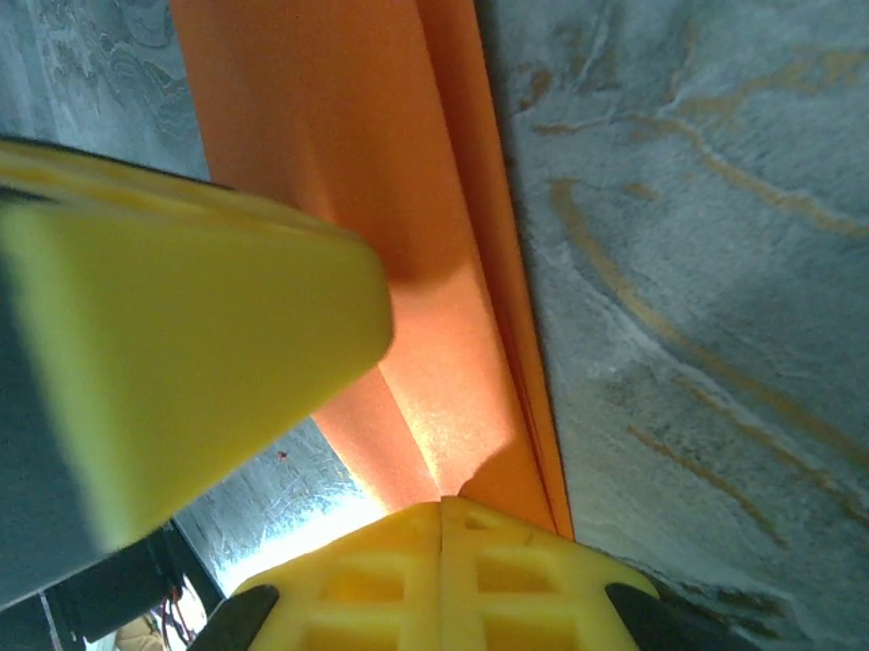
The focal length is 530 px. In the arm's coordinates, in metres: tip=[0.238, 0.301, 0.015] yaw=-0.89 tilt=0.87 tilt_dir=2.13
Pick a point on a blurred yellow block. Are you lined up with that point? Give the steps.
Blurred yellow block: at (177, 366)
Going straight down, the gripper lands at: (454, 519)
Offset right in the image ~ 0.005 m, ignoring height (the point only appears left of the landing spot because of the viewpoint)
Offset up in the image ~ 0.045 m
Image right, in the arm's axes = (cos(yaw), sin(yaw)) = (cos(-0.89), sin(-0.89)) = (0.629, -0.777)
Image up, in the arm's axes = (-sin(yaw), cos(yaw)) = (0.777, 0.629)
Move = offset right * image right + offset up * image up = 0.005 * (0.629, -0.777) + 0.045 * (0.777, 0.629) = (0.038, 0.024) m
New position = tip + move = (0.238, 0.301) + (0.038, 0.024) = (0.276, 0.325) m
Distance to move = sqrt(0.038**2 + 0.024**2) = 0.045 m
Lined up (within 0.02 m)? 0.045 >= 0.02, so no
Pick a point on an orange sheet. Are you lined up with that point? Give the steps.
Orange sheet: at (340, 149)
Going straight down, the gripper lands at: (454, 519)
Offset right in the image ~ -0.019 m
Offset up in the image ~ 0.063 m
Image right, in the arm's axes = (cos(yaw), sin(yaw)) = (cos(-0.89), sin(-0.89)) = (0.629, -0.777)
Image up, in the arm's axes = (-sin(yaw), cos(yaw)) = (0.777, 0.629)
Move = offset right * image right + offset up * image up = -0.019 * (0.629, -0.777) + 0.063 * (0.777, 0.629) = (0.037, 0.054) m
New position = tip + move = (0.238, 0.301) + (0.037, 0.054) = (0.275, 0.355) m
Distance to move = sqrt(0.037**2 + 0.054**2) = 0.065 m
Lined up (within 0.02 m)? 0.065 >= 0.02, so no
